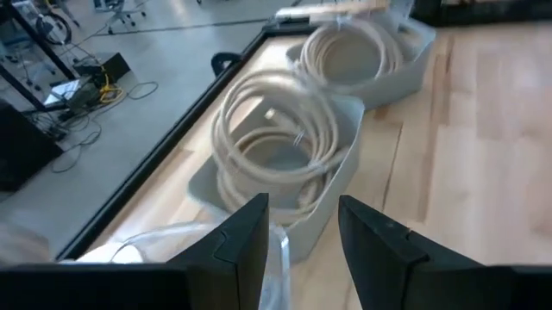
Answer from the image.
Q: Range to the grey bin located at (x=304, y=232) in m?
A: 0.265m.
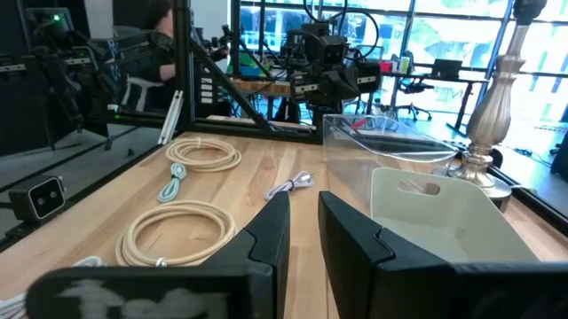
Q: Range to the beige bin located at (x=437, y=209) in m?
A: 0.410m.
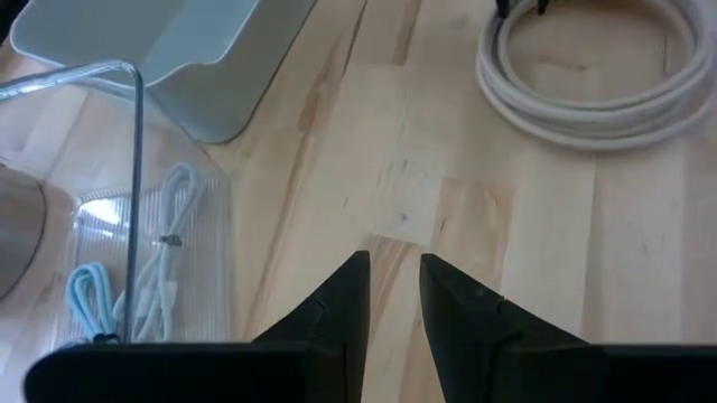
Q: Range to the grey bin located at (x=205, y=46) in m?
A: 0.305m.
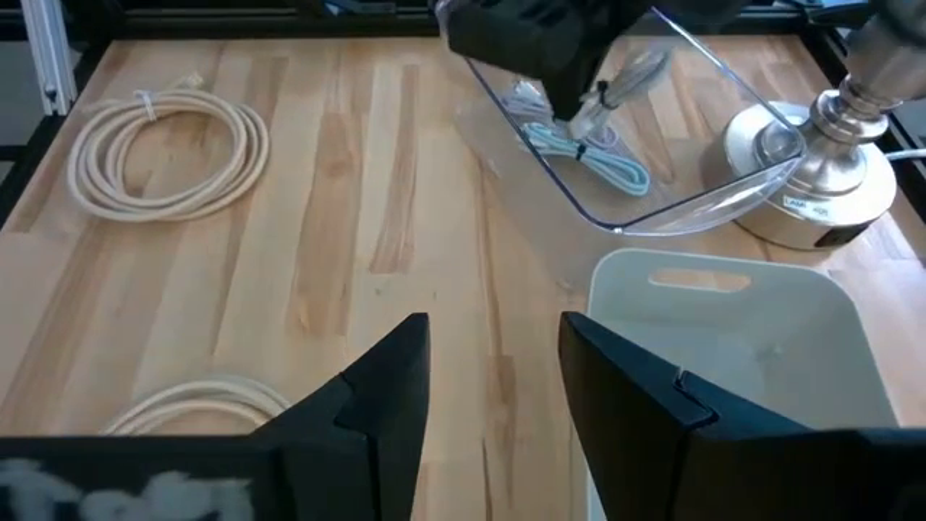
Q: Range to the beige bin located at (x=763, y=335) in m?
A: 0.297m.
